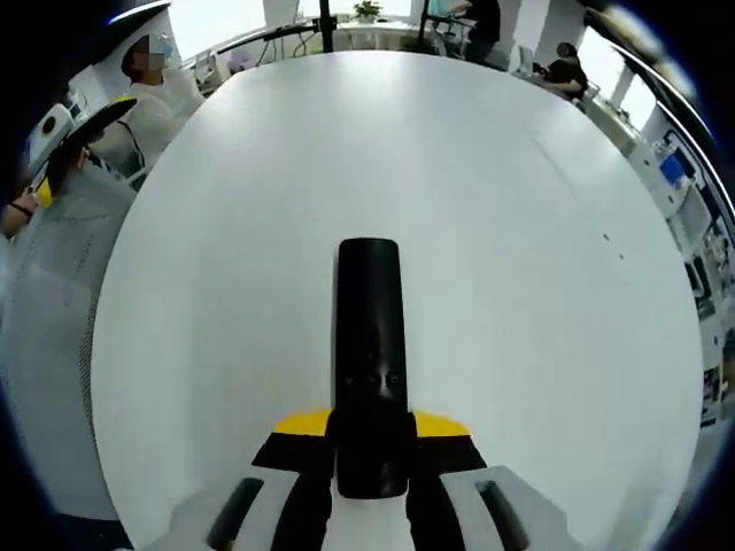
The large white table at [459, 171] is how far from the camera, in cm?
19.4 centimeters
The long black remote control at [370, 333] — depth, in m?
0.123 meters
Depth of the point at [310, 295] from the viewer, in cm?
14.8 centimeters
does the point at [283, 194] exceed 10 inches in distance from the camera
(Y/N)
N
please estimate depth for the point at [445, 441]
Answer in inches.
3.0 inches
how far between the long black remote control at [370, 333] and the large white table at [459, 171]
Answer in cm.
17.3 centimeters
